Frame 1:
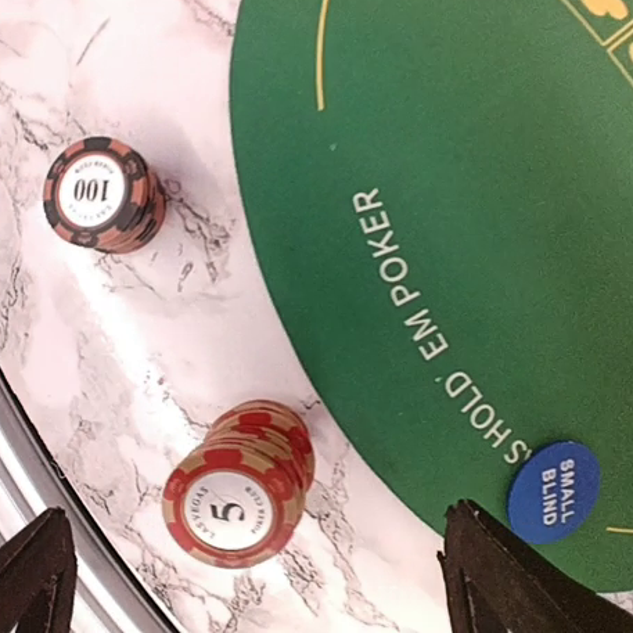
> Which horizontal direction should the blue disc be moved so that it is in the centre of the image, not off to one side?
Left
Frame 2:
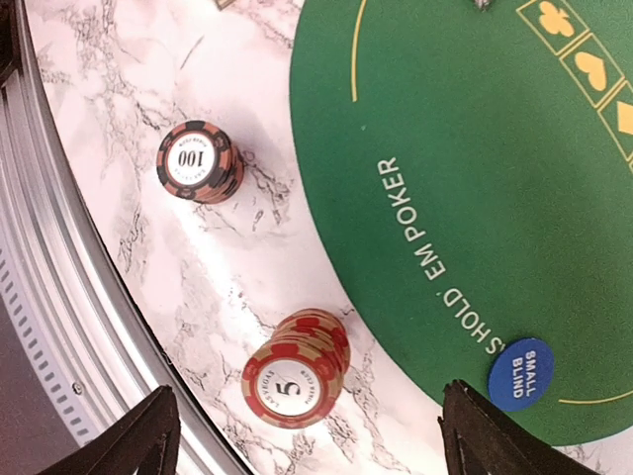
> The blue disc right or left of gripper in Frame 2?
Right
